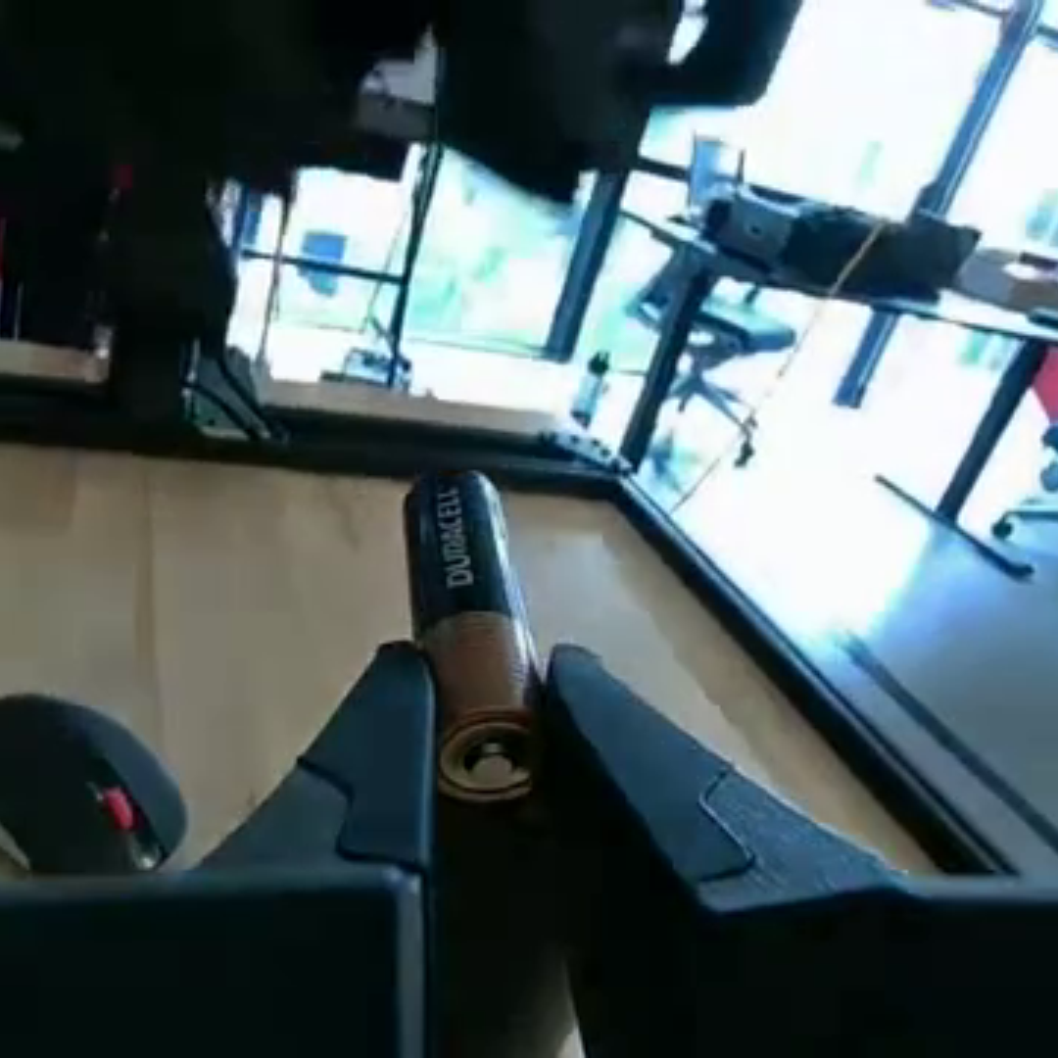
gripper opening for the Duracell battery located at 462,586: 12 mm
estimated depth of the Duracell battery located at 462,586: 114 mm
